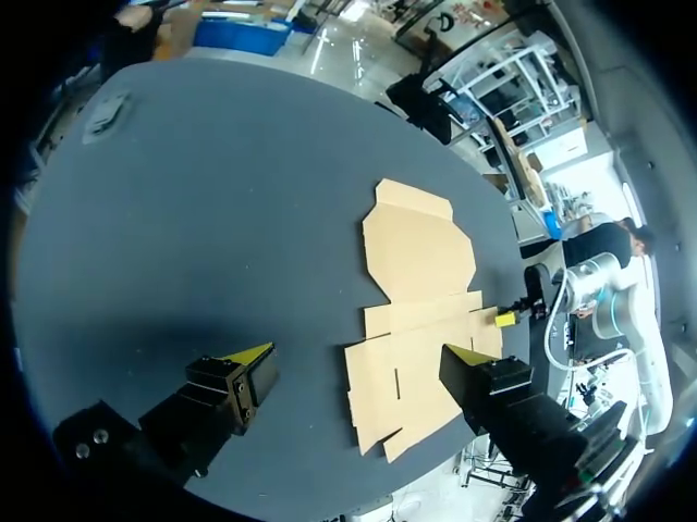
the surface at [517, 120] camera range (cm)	212.1
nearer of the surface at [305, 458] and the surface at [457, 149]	surface at [305, 458]
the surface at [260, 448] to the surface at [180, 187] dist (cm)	28.2
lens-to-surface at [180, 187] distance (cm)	17.6
